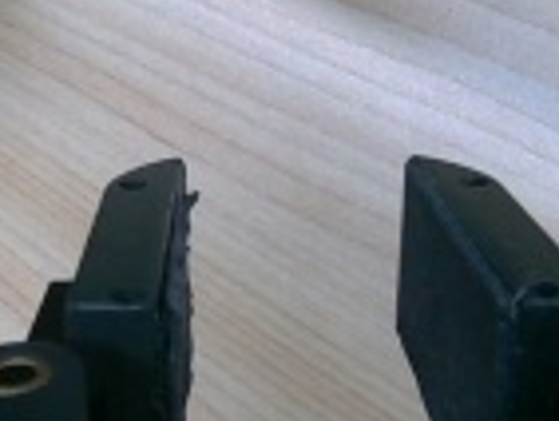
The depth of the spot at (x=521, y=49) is 186 millimeters.
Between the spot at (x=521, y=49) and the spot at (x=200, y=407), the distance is 100 millimeters.
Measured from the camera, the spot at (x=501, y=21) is 188 millimeters away.
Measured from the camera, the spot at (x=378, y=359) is 173 millimeters away.
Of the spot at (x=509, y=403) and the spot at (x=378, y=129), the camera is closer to the spot at (x=509, y=403).
